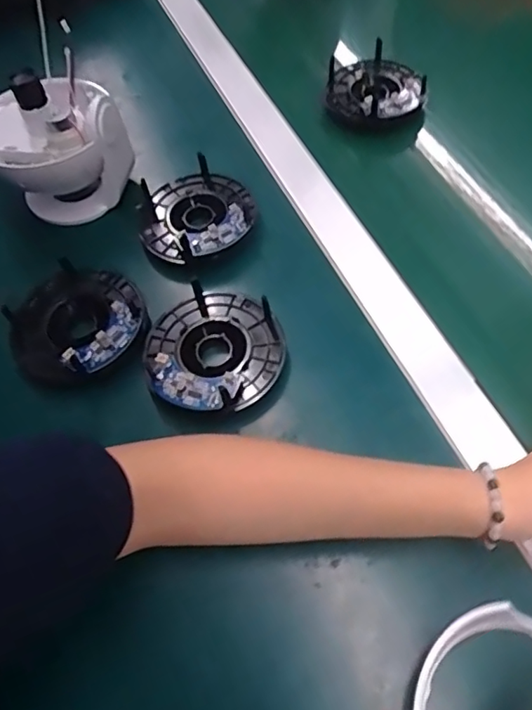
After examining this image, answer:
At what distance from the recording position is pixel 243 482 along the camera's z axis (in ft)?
1.017

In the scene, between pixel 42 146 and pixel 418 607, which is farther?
pixel 42 146

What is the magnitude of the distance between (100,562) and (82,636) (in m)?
0.043

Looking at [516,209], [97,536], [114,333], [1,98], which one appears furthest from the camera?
[516,209]

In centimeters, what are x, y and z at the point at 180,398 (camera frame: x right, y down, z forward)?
(-5.9, 3.0, 38.5)

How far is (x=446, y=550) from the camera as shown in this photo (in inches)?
13.28

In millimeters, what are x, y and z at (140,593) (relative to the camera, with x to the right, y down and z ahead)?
(-74, 141, 332)

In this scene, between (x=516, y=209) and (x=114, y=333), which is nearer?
(x=114, y=333)

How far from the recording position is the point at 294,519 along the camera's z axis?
1.048 ft

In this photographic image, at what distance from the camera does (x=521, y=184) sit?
902mm

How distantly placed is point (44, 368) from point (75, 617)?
0.575 ft

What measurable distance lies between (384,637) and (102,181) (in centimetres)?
43.4

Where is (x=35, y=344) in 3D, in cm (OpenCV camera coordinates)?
(-17.4, -0.8, 42.4)

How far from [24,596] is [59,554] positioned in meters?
0.028

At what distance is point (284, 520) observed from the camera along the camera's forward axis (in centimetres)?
31.9

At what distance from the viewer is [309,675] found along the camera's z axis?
1.049 ft

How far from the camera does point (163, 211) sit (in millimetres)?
489

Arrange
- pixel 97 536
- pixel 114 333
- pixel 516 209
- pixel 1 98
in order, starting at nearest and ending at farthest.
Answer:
pixel 97 536 < pixel 114 333 < pixel 1 98 < pixel 516 209

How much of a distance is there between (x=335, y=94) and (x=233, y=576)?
468 millimetres

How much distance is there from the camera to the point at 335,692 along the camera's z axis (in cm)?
31.3

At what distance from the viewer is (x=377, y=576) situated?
338 mm

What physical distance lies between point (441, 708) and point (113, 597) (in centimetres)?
19.5

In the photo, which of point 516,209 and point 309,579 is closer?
point 309,579
